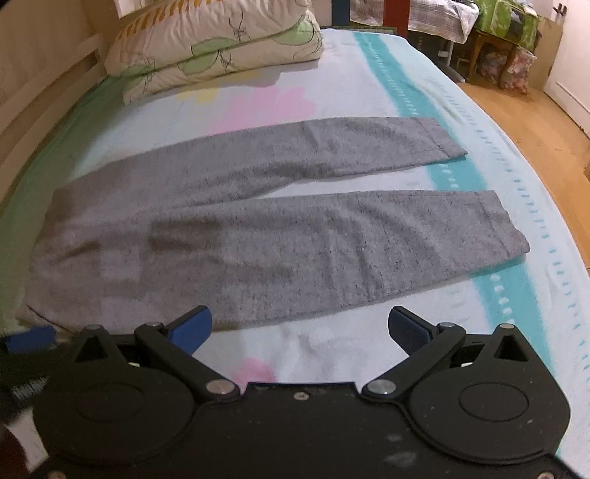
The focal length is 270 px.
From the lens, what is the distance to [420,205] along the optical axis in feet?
1.20

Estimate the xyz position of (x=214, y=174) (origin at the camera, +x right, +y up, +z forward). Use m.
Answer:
(-0.136, 0.115, 0.414)

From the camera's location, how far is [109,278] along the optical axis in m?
0.33

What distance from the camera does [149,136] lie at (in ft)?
1.69

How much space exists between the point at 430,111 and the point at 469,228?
1.074 feet

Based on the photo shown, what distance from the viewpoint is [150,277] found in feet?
1.08

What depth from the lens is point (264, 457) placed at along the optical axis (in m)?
0.04

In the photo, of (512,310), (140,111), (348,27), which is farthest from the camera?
(348,27)

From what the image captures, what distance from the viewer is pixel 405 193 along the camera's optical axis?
376 millimetres

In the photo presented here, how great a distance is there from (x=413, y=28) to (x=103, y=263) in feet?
5.51

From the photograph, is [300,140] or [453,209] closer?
[453,209]

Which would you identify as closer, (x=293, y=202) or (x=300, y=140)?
(x=293, y=202)

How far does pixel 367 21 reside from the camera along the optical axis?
3.413 feet

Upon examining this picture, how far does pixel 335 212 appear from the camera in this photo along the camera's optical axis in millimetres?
367

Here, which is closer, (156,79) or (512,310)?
(512,310)

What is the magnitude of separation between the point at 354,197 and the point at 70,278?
1.525 feet

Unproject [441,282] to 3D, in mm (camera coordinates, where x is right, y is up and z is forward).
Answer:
(173, -44, 302)

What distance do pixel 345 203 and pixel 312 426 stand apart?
0.35 metres

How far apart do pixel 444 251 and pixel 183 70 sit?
78.1 centimetres

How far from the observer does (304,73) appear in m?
0.63

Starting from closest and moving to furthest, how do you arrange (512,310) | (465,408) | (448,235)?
(465,408) → (512,310) → (448,235)

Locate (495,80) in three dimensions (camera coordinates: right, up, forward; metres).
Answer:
(1.423, 1.213, 1.343)

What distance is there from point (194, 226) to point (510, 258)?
44.6 centimetres
